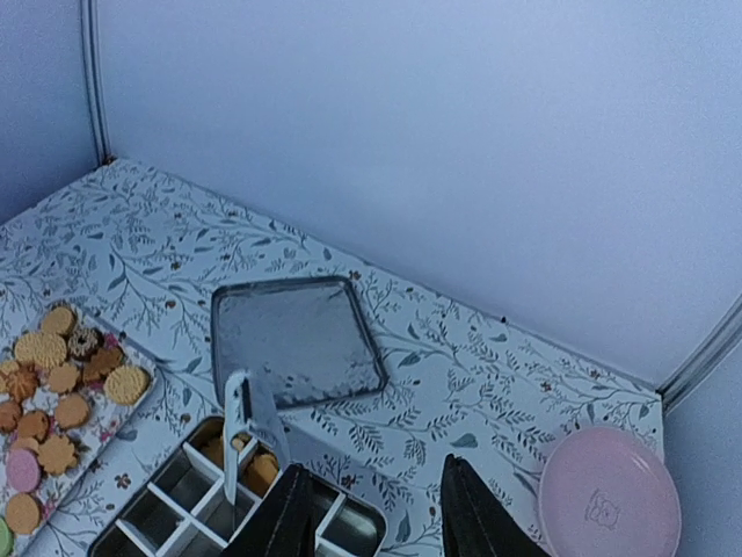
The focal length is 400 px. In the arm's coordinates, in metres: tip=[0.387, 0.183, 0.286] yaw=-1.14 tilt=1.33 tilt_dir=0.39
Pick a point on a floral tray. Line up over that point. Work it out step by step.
Floral tray: pixel (91, 438)
Going straight down, the gripper lands: below the picture
Offset right in the picture ≈ -0.247 m
Offset up in the picture ≈ 0.098 m
Picture right, in the arm's axes = (cos(yaw), sin(yaw)) = (cos(-1.14), sin(-1.14)) = (0.418, -0.909)
Picture up, in the arm's axes = (-sin(yaw), cos(yaw)) = (0.909, 0.418)
Move = offset right × picture right + offset up × picture up = -0.247 × (0.418, -0.909) + 0.098 × (0.909, 0.418) = (-0.014, 0.265) m
New position = tip + move = (0.387, 0.183) + (-0.014, 0.265) = (0.373, 0.448) m
Length of the move = √((-0.014)² + 0.265²) = 0.265 m
Lined up before moving (within 0.02 m)? 0.265 ≥ 0.02, so no
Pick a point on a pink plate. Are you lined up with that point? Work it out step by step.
Pink plate: pixel (609, 504)
Going straight down, the gripper lands: below the picture
Offset right in the picture ≈ 0.302 m
Offset up in the picture ≈ 0.055 m
Picture right, in the arm's axes = (cos(yaw), sin(yaw)) = (cos(-1.14), sin(-1.14)) = (0.418, -0.909)
Picture up, in the arm's axes = (-sin(yaw), cos(yaw)) = (0.909, 0.418)
Move = offset right × picture right + offset up × picture up = 0.302 × (0.418, -0.909) + 0.055 × (0.909, 0.418) = (0.176, -0.252) m
New position = tip + move = (0.387, 0.183) + (0.176, -0.252) = (0.563, -0.069) m
Length of the move = √(0.176² + (-0.252)²) = 0.307 m
Lined up (within 0.02 m)? 0.307 ≥ 0.02, so no
